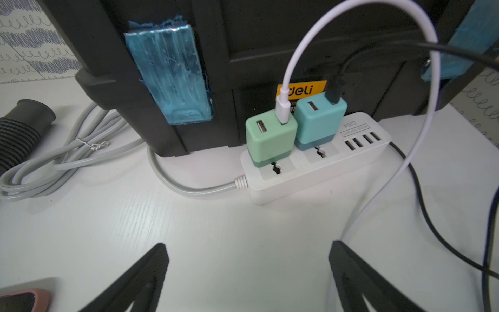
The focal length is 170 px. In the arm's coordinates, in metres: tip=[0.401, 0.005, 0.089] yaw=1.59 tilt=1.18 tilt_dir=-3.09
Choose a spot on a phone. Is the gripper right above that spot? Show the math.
Phone: at (39, 297)
Where the gripper would land: (254, 275)
Offset right in the image ≈ -0.180 m
Offset up in the image ≈ -0.015 m
Image right, in the arm's axes = (cos(yaw), sin(yaw)) = (cos(1.59), sin(1.59)) = (-0.019, 1.000)
Image up, in the arm's axes = (-sin(yaw), cos(yaw)) = (-1.000, -0.019)
Move = offset right · image right + offset up · image up = -0.180 · (-0.019, 1.000) + (-0.015) · (-1.000, -0.019) = (0.018, -0.180) m
Target = tip + move = (0.401, 0.005) + (0.018, -0.180) = (0.419, -0.175) m
Distance to move = √(0.018² + (-0.180)²) = 0.181 m
Lined up (within 0.02 m)? 0.181 ≥ 0.02, so no
